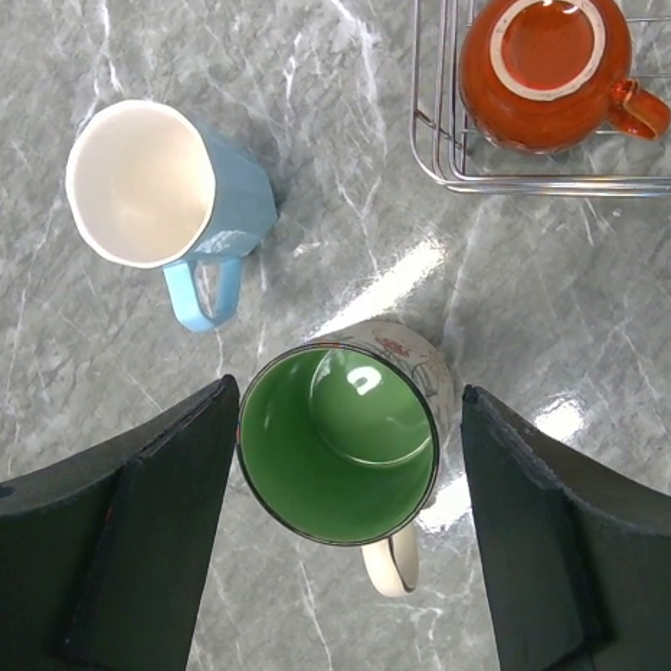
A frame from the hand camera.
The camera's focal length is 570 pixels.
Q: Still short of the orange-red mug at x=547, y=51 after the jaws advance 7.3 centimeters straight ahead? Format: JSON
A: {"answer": true}
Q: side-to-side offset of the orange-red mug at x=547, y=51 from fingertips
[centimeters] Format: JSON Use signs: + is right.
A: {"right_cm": 8.5}
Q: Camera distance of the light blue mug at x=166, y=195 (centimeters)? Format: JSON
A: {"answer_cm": 31.6}
